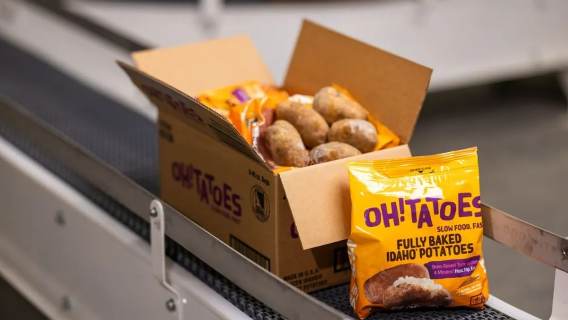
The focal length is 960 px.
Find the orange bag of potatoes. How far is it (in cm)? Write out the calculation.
Location: (417, 233)
Opposite edges: (408, 306), (423, 156)
Apparent size = sqrt((423 - 408)**2 + (306 - 156)**2) = 151 px
Real size ~ 23.2 cm
Distance from the camera = focal length * real size / apparent size = 960 * 23.2 / 151 = 147.5 cm
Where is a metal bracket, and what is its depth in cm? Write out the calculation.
Location: (161, 255)
Opposite edges: (151, 202), (179, 319)
Apparent size = sqrt((179 - 151)**2 + (319 - 202)**2) = 120 px
Real size ~ 20.7 cm
Distance from the camera = focal length * real size / apparent size = 960 * 20.7 / 120 = 165.6 cm
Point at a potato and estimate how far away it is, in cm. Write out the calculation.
Location: (304, 122)
Opposite edges: (280, 102), (324, 139)
Apparent size = sqrt((324 - 280)**2 + (139 - 102)**2) = 57 px
Real size ~ 10.1 cm
Distance from the camera = focal length * real size / apparent size = 960 * 10.1 / 57 = 170.1 cm
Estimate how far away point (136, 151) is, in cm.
213.3
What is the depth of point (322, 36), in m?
1.80
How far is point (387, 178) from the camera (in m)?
1.49
